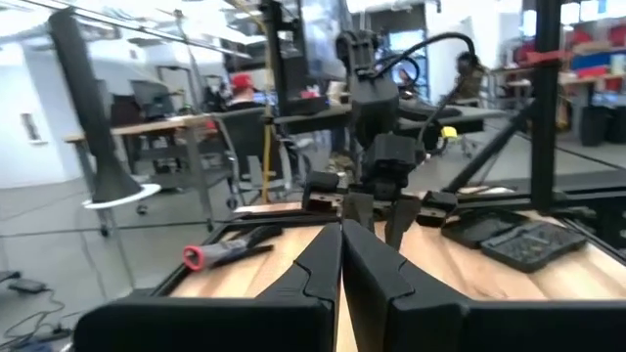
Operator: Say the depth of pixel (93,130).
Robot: Close to 1717 millimeters.
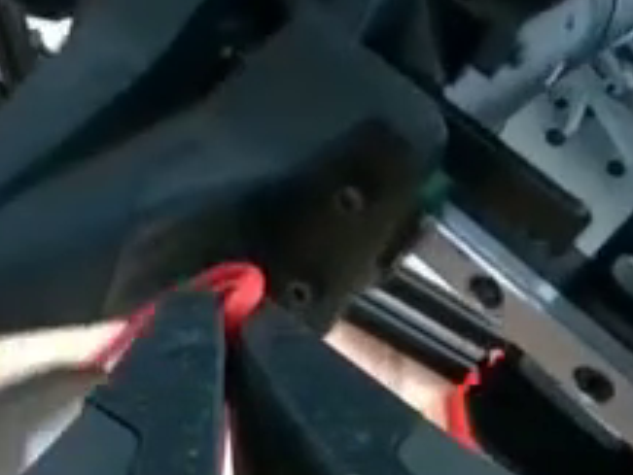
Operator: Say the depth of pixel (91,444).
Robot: Close to 67 millimeters.
